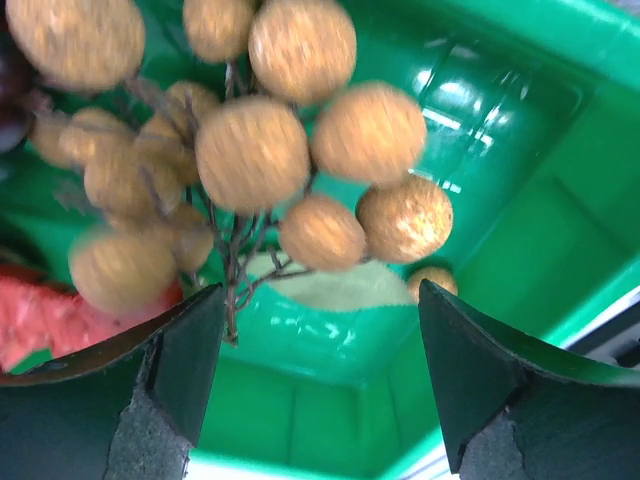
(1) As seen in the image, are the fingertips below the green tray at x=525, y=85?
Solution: Yep.
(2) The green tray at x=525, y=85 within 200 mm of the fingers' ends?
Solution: Yep.
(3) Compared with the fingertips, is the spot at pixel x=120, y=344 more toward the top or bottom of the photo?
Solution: Bottom.
